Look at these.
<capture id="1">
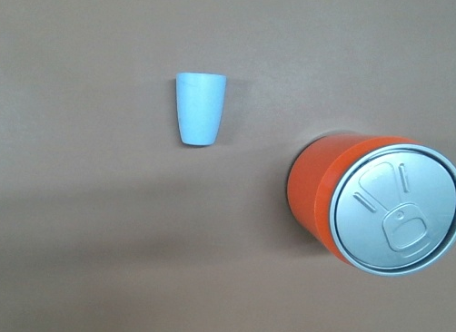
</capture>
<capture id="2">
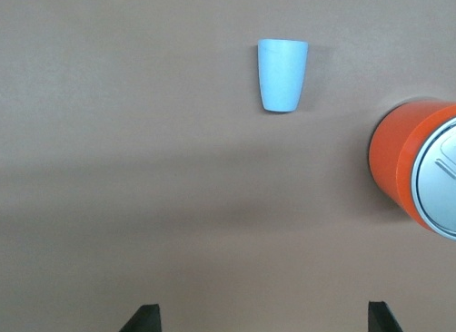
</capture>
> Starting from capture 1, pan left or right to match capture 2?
Left
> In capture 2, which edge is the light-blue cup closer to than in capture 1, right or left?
Right
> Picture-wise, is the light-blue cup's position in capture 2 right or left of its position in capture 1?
Right
